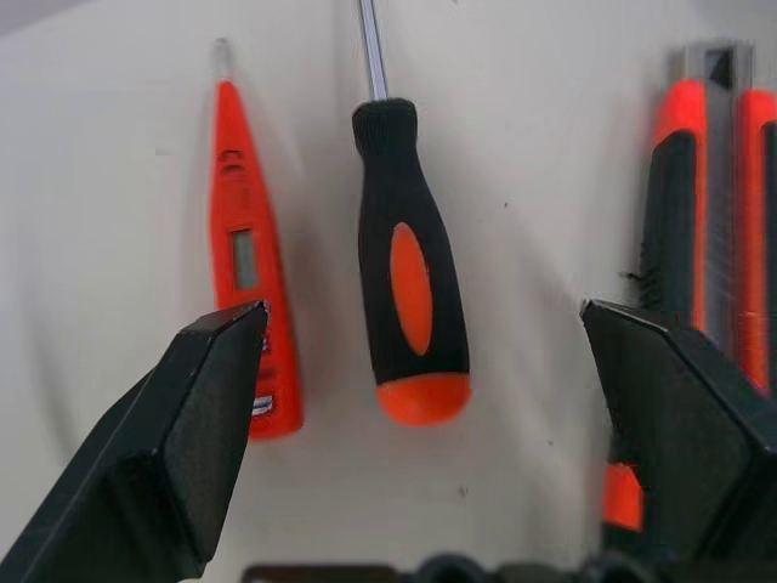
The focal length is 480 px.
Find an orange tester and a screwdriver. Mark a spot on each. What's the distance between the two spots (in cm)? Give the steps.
Orange tester: at (244, 233), depth ~ 11.6 cm
Screwdriver: at (417, 333), depth ~ 10.0 cm
Gap in the image plane ~ 4.7 cm
Depth gap = 11.6 - 10.0 = 1.6 cm
Distance = sqrt(gap in the image plane**2 + depth gap**2) = sqrt(4.7**2 + 1.6**2) = 5.0 cm
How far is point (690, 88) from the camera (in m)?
0.113
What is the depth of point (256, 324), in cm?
9.3
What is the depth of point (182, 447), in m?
0.063
